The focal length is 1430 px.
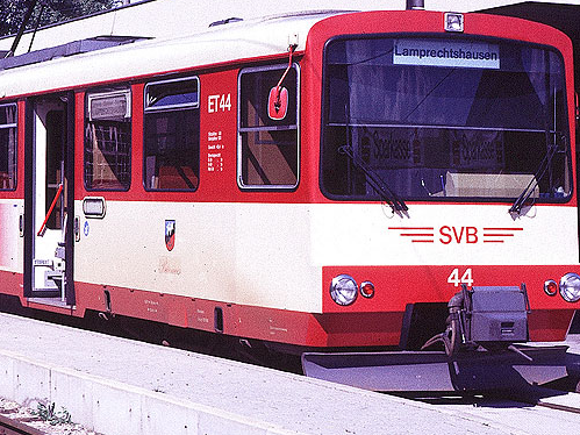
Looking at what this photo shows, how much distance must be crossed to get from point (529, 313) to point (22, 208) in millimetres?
6241

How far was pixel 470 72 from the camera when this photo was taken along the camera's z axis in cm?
1141

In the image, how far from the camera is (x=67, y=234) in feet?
48.6

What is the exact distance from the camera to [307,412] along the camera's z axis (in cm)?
911

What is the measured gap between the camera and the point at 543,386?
13.1 m

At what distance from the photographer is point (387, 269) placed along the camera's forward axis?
1099 centimetres

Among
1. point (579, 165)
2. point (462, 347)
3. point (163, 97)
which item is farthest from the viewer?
point (579, 165)

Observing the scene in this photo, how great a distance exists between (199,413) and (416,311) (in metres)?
2.79

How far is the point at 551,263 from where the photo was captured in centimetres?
1174

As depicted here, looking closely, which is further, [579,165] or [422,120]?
[579,165]

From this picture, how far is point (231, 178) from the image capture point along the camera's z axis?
11.8 metres

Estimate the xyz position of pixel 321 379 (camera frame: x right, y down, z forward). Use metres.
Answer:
(0.24, 1.24, 11.04)

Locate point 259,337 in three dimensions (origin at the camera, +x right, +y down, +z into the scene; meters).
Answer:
(-0.24, 0.96, 11.52)

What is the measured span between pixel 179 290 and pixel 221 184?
1.22 m

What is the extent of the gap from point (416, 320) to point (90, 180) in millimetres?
4413

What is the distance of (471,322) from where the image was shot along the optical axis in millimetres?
10864

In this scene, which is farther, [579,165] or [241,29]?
[579,165]

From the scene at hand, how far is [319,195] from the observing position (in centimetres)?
1086

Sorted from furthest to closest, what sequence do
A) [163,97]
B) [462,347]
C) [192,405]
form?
1. [163,97]
2. [462,347]
3. [192,405]

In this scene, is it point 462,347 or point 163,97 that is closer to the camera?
point 462,347

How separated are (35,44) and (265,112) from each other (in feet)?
59.0

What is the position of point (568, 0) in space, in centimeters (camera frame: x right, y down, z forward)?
(281, -219, 1457)

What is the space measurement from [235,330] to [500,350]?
85.7 inches
